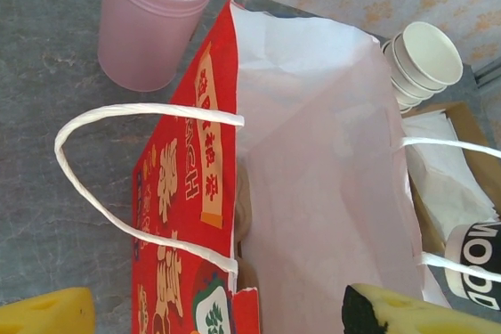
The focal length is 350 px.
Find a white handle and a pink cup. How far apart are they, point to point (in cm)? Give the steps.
White handle: at (227, 264), depth ≈ 14.4 cm
Pink cup: at (148, 28), depth ≈ 35.2 cm
Difference in the image plane ≈ 19.7 cm
Depth difference = 35.2 - 14.4 = 20.8 cm
Straight-line distance = sqrt(difference in the image plane^2 + depth difference^2) = sqrt(19.7^2 + 20.8^2) = 28.6 cm
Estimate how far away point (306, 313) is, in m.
0.28
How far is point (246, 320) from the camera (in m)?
0.14
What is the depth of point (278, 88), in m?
0.27
